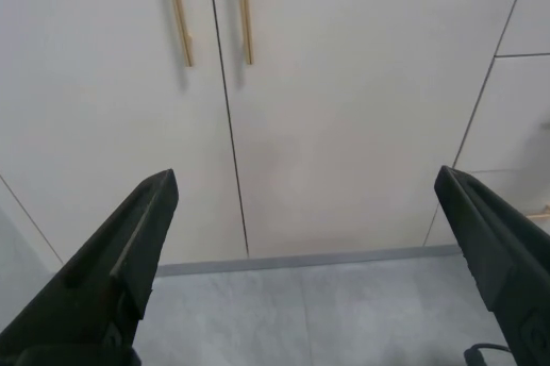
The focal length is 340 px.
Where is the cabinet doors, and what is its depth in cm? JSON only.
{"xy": [348, 117], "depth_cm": 57.5}
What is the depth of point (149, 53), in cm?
47.5
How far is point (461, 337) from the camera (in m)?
0.79
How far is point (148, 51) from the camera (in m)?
0.47
